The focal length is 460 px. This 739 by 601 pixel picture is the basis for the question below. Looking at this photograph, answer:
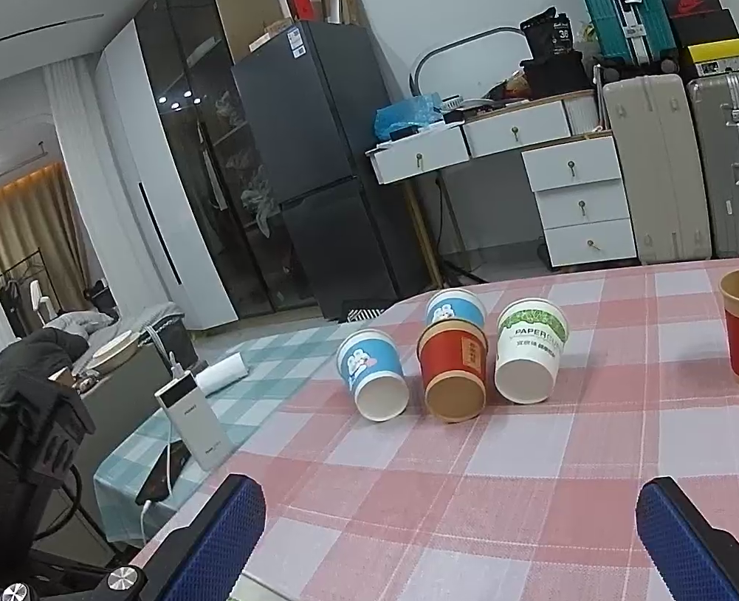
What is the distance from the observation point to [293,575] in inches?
11.57

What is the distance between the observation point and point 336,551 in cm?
30.5

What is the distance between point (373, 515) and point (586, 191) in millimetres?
1535

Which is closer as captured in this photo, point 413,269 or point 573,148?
point 573,148

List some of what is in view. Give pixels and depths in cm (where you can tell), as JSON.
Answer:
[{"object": "teal checked cloth", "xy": [224, 408]}, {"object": "red cup", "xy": [452, 371], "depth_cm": 38.5}, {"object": "blue cup", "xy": [373, 375], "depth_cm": 43.7}, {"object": "white-and-green cup", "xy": [530, 349], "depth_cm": 37.0}]

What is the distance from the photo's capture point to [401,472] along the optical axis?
0.365m

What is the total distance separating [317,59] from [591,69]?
1153 mm

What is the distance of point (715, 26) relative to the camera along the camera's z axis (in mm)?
1059

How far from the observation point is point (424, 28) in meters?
1.992

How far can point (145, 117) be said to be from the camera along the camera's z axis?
8.587 feet

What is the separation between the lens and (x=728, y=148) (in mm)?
1118

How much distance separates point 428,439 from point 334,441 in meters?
0.108

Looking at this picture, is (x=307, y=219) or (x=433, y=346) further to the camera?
(x=307, y=219)

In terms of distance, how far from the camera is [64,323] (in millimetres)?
2039

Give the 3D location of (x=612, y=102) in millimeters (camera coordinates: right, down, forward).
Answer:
(801, -722, 1313)

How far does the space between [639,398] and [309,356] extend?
744 millimetres

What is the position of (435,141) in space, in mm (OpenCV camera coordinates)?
(242, -634, 1710)

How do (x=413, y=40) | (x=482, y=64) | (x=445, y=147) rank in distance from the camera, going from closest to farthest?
(x=445, y=147) → (x=482, y=64) → (x=413, y=40)
